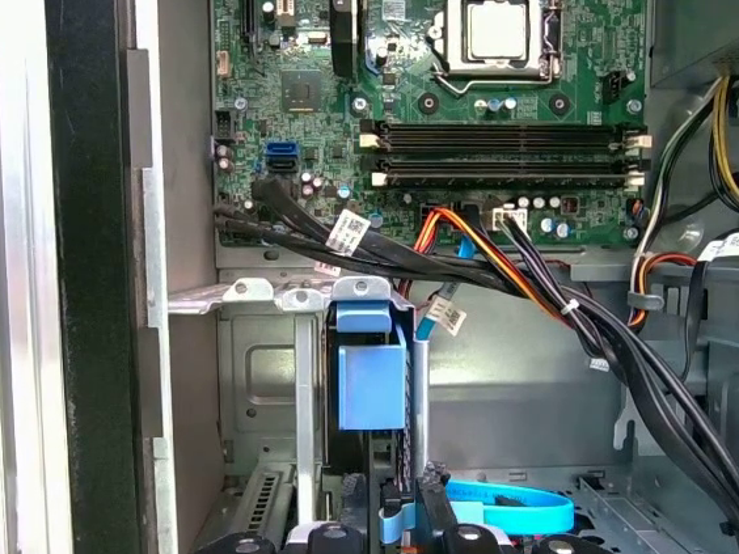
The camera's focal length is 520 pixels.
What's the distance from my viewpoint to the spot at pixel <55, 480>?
about 316 millimetres
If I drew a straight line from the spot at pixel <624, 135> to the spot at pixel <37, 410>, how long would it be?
about 383 millimetres
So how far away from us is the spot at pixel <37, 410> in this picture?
about 313 millimetres
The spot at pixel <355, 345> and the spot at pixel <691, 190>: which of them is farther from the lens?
the spot at pixel <691, 190>
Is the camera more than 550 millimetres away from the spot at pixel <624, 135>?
no
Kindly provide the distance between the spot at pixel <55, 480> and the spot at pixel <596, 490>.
about 338 millimetres
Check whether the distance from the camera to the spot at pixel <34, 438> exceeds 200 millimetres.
yes
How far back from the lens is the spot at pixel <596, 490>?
about 315 millimetres
